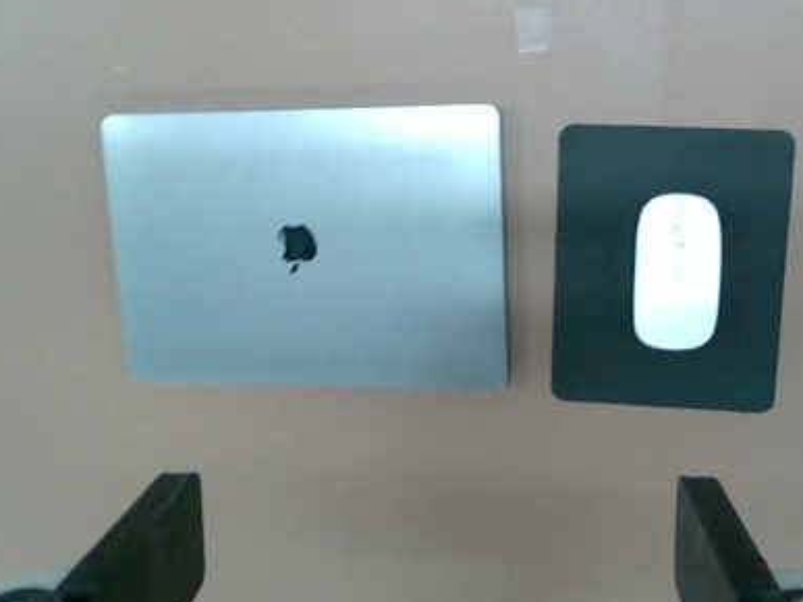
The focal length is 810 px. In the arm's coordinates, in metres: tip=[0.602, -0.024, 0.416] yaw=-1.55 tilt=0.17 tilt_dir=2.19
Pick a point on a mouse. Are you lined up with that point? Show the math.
Mouse: at (677, 250)
Where the gripper would land: (558, 171)
Offset right in the picture: about 0.084 m
Offset up in the picture: about -0.057 m
Picture right, in the arm's axes = (cos(yaw), sin(yaw)) = (cos(-1.55), sin(-1.55)) = (0.021, -1.000)
Picture up, in the arm's axes = (-sin(yaw), cos(yaw)) = (1.000, 0.021)
Move = offset right * picture right + offset up * picture up = 0.084 * (0.021, -1.000) + (-0.057) * (1.000, 0.021) = (-0.055, -0.085) m
Goal = tip + move = (0.602, -0.024) + (-0.055, -0.085) = (0.547, -0.109) m
Length of the move = sqrt((-0.055)^2 + (-0.085)^2) = 0.101 m
Lined up (within 0.02 m)? 0.101 >= 0.02, so no
